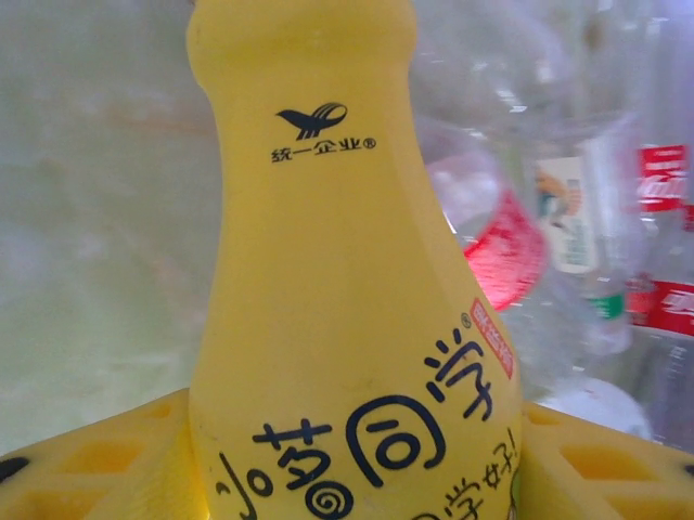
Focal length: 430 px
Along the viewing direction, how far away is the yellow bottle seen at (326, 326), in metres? Depth: 0.06 metres.
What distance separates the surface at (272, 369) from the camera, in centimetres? Approximately 6 centimetres.
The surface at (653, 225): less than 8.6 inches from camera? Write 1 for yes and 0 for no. 0
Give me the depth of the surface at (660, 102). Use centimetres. It's roughly 43 centimetres from the lens.
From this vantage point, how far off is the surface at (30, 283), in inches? Somewhere near 5 inches.
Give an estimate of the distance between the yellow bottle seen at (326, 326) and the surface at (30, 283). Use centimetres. ~11 centimetres
